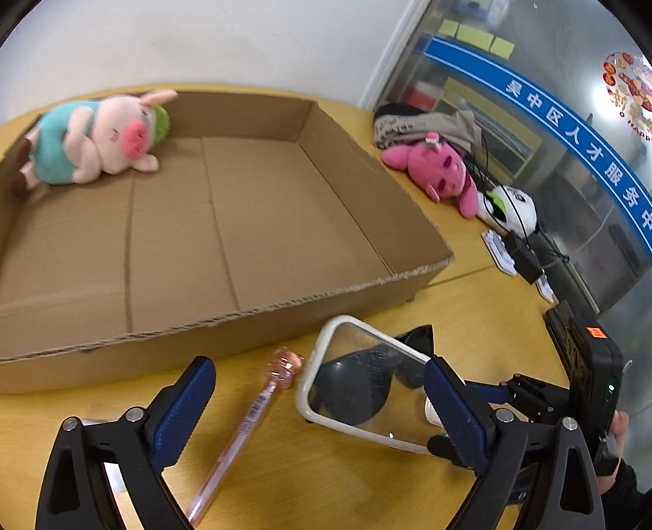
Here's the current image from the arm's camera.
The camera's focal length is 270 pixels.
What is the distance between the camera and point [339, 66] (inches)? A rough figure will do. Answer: It's 30 inches away.
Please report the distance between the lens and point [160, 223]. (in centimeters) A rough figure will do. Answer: It's 22 centimeters away.
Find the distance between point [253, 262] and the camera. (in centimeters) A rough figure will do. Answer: That's 23 centimeters.
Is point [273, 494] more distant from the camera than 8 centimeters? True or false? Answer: True.
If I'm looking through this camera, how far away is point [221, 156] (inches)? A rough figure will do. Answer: 13 inches or so.
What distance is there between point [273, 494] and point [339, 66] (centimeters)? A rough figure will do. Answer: 108 centimeters or so.
